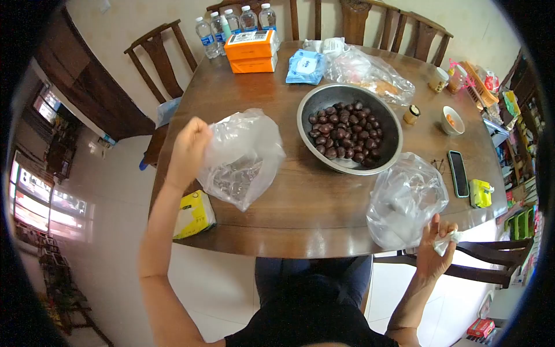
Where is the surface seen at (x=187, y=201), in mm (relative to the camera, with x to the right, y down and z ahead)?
(-217, 71, 376)

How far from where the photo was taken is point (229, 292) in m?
0.919

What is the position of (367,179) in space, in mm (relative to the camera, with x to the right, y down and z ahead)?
(230, 20, 422)

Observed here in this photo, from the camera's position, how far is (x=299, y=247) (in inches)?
14.60

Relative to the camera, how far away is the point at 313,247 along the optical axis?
0.368 m

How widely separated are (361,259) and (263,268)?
1.087ft

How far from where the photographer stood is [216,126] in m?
0.265

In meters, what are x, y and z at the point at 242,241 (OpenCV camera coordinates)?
(-0.086, 0.165, 0.389)

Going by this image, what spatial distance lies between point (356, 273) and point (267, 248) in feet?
1.089

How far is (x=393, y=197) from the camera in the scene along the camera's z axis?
0.338 metres

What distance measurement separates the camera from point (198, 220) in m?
0.357

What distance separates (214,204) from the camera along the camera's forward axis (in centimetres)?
41.9

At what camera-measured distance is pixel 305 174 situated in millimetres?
433

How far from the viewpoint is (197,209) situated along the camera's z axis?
364mm
